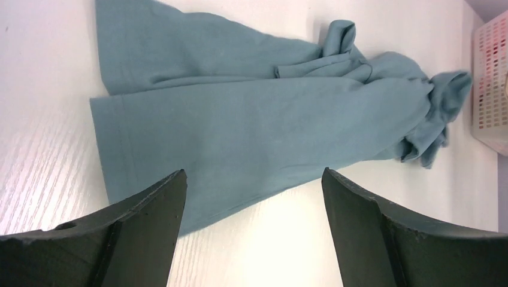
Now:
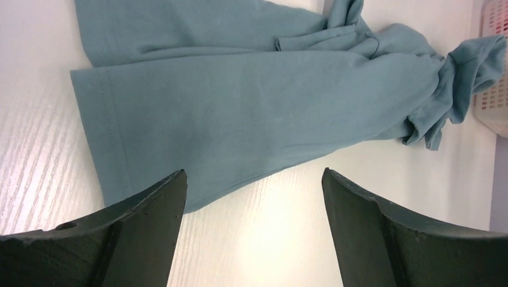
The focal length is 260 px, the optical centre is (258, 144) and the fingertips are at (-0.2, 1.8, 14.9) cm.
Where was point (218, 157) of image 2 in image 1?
[222, 177]
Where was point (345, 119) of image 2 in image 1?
[342, 140]
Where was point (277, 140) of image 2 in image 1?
[277, 160]
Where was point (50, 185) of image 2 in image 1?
[67, 204]
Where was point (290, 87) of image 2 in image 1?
[288, 111]
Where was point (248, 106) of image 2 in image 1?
[250, 129]
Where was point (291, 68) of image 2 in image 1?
[289, 93]
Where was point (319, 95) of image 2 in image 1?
[317, 118]
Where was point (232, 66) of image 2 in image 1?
[234, 93]
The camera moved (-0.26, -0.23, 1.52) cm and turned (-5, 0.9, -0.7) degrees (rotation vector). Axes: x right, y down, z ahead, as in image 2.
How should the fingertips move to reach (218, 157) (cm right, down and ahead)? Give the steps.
In image 1: (222, 177)
Lens distortion: small
Without the rotation = (222, 177) rotated by (5, -0.9, 0.7) degrees = (218, 154)
Parallax in y = 154 - 157 = -3 px, too small to triangulate
Depth ≈ 24.7 cm
Right of the camera = (x - centre x) × depth / focal length = (218 - 258) × 24.7 / 260 = -3.8 cm
Down from the camera = (y - centre y) × depth / focal length = (157 - 144) × 24.7 / 260 = 1.2 cm
Offset = (right, down, depth) - fingertips = (-3.8, 1.2, 24.7) - (-0.2, 1.8, 14.9) = (-3.6, -0.6, 9.8) cm
Is that point where the fingertips would close? no
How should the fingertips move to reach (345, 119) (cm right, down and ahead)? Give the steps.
In image 1: (342, 140)
Lens distortion: small
Without the rotation = (342, 140) rotated by (5, -0.9, 0.7) degrees = (338, 118)
Parallax in x = 338 - 345 = -7 px, too small to triangulate
Depth ≈ 29.5 cm
Right of the camera = (x - centre x) × depth / focal length = (345 - 258) × 29.5 / 260 = 9.9 cm
Down from the camera = (y - centre y) × depth / focal length = (119 - 144) × 29.5 / 260 = -2.8 cm
Offset = (right, down, depth) - fingertips = (9.9, -2.8, 29.5) - (-0.2, 1.8, 14.9) = (10.1, -4.6, 14.6) cm
Is that point where the fingertips would close? no
